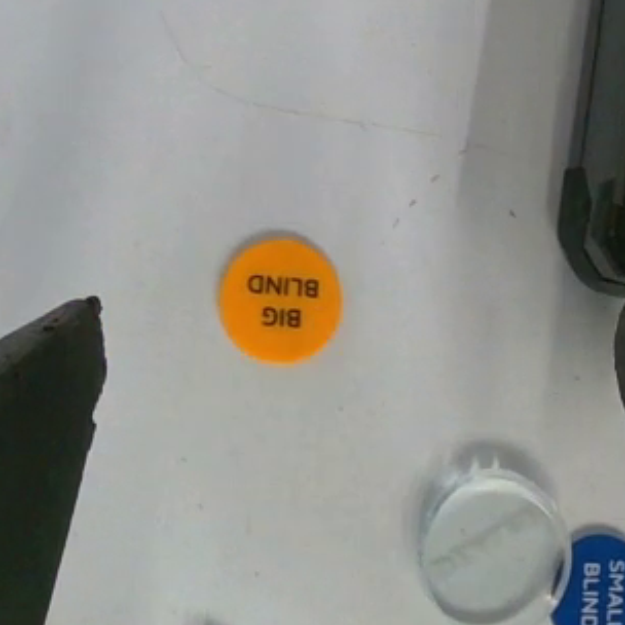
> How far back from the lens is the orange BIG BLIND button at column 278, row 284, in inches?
13.7 inches
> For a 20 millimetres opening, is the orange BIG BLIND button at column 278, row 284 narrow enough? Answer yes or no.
no
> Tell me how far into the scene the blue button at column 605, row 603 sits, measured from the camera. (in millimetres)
370 millimetres
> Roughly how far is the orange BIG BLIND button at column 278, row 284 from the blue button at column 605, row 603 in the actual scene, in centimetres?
19.3 centimetres
